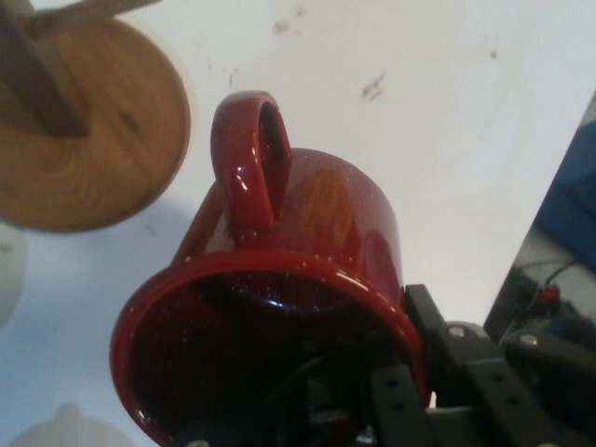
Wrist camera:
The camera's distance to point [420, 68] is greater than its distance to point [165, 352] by 10.0 in.
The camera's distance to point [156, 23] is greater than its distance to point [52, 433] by 2.1 in.
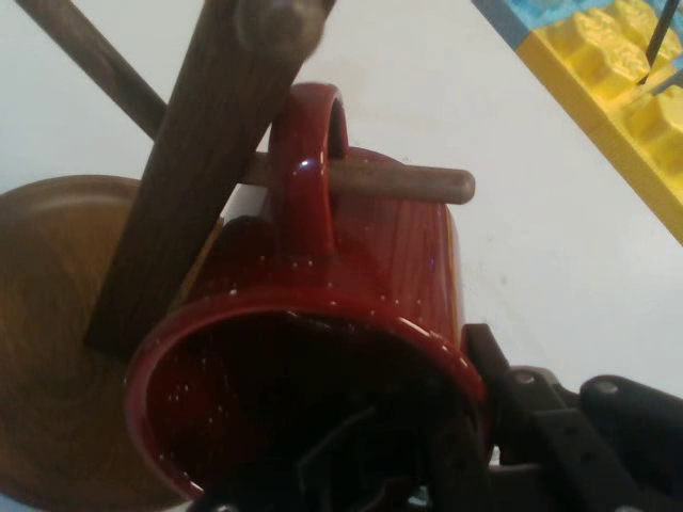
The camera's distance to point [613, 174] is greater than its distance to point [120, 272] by 14.3 in.
